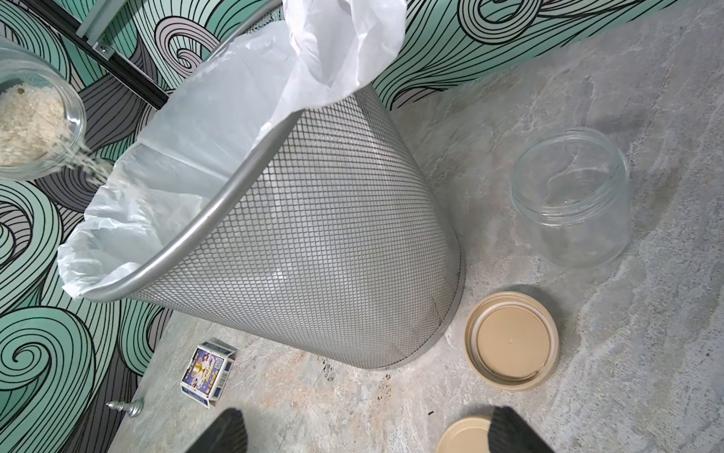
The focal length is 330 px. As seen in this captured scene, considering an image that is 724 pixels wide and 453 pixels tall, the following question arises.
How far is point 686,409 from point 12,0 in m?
1.096

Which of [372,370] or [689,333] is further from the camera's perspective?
[372,370]

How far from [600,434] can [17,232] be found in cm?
89.5

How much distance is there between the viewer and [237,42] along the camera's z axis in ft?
1.103

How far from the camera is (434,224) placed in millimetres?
309

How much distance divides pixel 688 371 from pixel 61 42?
3.464 feet

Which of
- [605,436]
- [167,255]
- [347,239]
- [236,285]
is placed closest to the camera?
[167,255]

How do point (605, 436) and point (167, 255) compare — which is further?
point (605, 436)

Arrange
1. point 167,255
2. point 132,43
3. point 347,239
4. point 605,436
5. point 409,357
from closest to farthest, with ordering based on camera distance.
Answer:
1. point 167,255
2. point 347,239
3. point 605,436
4. point 409,357
5. point 132,43

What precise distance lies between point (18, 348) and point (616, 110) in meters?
0.987

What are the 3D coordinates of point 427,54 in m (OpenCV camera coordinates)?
(0.109, -0.263, 0.554)

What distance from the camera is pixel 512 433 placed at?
83 millimetres

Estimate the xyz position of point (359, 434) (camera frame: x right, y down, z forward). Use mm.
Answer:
(-2, 210, 353)

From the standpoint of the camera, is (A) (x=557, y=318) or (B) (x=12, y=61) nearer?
(B) (x=12, y=61)

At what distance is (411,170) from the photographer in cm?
27.5

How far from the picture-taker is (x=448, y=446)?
11.66 inches

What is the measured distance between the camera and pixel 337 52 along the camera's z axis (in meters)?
0.166

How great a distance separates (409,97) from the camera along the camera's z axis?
0.626 meters

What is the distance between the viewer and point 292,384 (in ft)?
1.436

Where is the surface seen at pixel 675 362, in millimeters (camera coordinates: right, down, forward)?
(236, 96, 246)

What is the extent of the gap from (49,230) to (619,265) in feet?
2.956

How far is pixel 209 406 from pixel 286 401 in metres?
0.168

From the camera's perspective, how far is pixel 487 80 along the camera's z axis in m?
0.526
